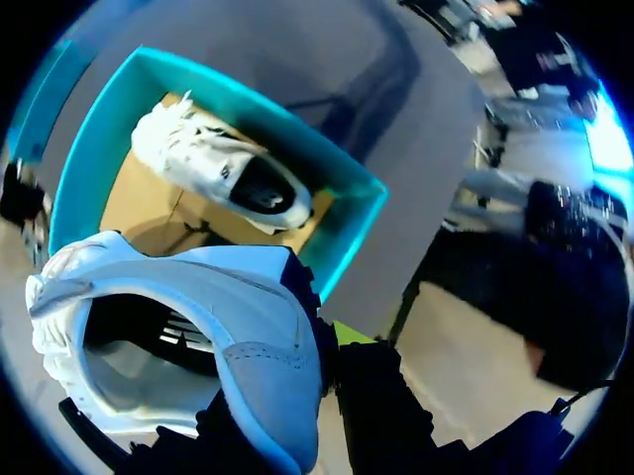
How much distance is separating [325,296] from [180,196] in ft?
0.846

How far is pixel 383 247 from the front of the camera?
0.379m

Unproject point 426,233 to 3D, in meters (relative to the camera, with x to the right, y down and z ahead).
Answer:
(0.236, -0.019, 0.401)

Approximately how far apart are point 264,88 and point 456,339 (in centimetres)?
127.2

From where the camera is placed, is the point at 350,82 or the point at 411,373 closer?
the point at 350,82

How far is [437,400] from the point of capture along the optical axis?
776mm

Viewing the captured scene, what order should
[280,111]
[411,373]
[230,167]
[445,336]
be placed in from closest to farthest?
[280,111] → [230,167] → [445,336] → [411,373]

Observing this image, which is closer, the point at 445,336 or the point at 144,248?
the point at 144,248

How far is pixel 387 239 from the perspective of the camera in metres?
0.378

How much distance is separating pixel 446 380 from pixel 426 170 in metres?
1.111

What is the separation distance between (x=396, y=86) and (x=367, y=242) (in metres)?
0.336

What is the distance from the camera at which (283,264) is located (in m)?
0.119

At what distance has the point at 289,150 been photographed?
0.243 m

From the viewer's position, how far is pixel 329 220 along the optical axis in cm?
29.8

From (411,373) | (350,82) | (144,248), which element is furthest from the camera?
(411,373)

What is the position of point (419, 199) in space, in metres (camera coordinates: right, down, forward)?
(0.210, -0.086, 0.380)

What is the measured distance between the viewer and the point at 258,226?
0.300 m

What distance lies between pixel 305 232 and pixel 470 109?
58.5 cm

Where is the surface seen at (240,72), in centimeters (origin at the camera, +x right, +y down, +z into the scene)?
(-12.8, -28.8, 25.2)

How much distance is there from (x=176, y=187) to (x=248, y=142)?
0.132m

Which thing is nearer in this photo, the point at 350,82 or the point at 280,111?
the point at 280,111

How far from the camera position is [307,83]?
0.932 feet

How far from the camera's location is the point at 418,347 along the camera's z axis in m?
1.100
